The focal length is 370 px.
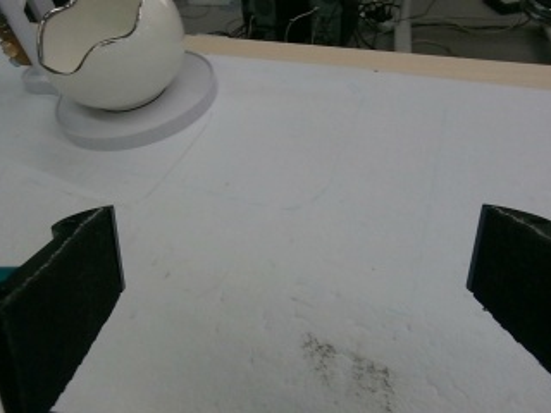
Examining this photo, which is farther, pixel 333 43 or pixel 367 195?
pixel 333 43

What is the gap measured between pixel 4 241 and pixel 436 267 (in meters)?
0.311

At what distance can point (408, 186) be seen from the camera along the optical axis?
27.9 centimetres

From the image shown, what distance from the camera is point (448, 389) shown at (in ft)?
0.620

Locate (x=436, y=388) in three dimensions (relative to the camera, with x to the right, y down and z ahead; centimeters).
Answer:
(8.0, 9.0, 19.0)

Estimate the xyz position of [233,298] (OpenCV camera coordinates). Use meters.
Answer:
(-0.026, 0.057, 0.230)

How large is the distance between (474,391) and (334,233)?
0.380ft

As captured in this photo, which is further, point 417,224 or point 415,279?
point 417,224

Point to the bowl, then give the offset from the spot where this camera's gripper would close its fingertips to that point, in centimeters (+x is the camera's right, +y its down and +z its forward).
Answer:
[109, 52], offset (-13.4, -13.0, 17.4)

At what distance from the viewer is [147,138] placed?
13.18 inches

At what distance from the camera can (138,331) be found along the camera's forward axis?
0.220 m

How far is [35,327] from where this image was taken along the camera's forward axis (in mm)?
59

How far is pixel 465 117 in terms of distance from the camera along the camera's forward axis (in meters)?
0.326

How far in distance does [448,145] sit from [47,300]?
308 millimetres

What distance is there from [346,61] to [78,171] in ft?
1.037

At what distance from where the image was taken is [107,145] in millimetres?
333

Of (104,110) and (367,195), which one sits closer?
(367,195)

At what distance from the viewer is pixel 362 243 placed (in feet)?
0.820
